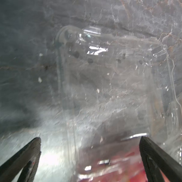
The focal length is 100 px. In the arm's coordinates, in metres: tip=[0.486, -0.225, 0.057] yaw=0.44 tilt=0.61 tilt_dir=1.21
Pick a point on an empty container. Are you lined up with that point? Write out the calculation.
Empty container: at (111, 78)
Where the gripper would land if lowered vertically: (77, 127)
Error right in the image ≈ 0.051 m
Error up in the image ≈ 0.059 m
Image right, in the arm's axes = (cos(yaw), sin(yaw)) = (cos(0.44), sin(0.44)) = (0.905, 0.426)
Image up, in the arm's axes = (-sin(yaw), cos(yaw)) = (-0.426, 0.905)
Move = error right × image right + error up × image up = 0.051 × (0.905, 0.426) + 0.059 × (-0.426, 0.905) = (0.021, 0.075) m
Target = tip + move = (0.486, -0.225) + (0.021, 0.075) = (0.507, -0.150) m
Distance to move = √(0.021² + 0.075²) = 0.078 m
Lined up (within 0.02 m)? 0.078 ≥ 0.02, so no
